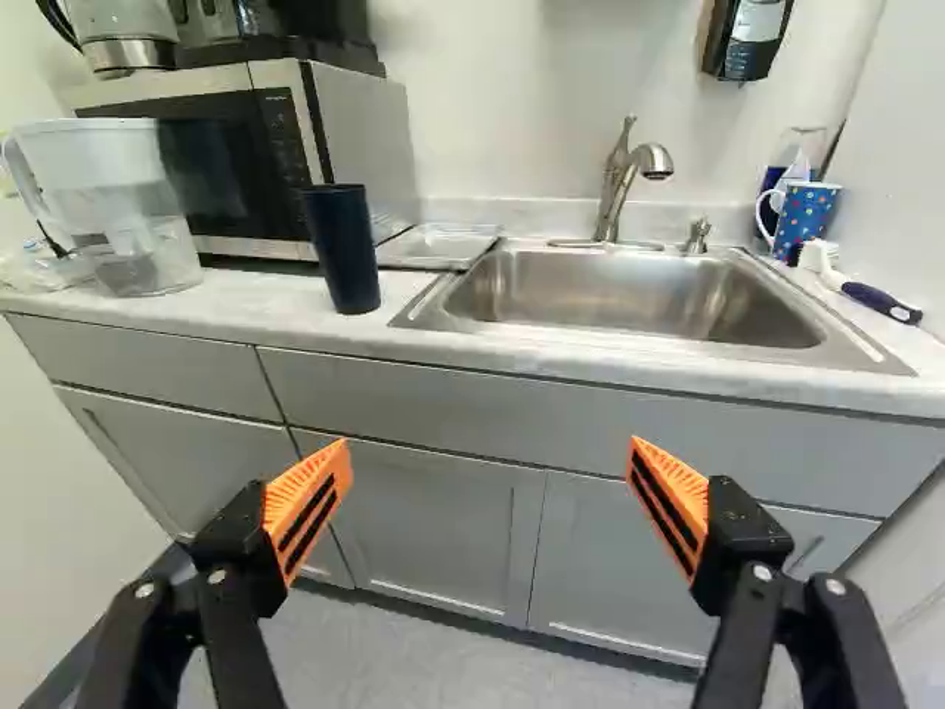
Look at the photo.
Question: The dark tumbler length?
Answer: Around 17.1 cm.

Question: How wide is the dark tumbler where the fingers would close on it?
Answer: Around 7.5 cm.

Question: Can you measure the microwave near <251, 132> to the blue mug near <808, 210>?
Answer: Around 99.9 cm.

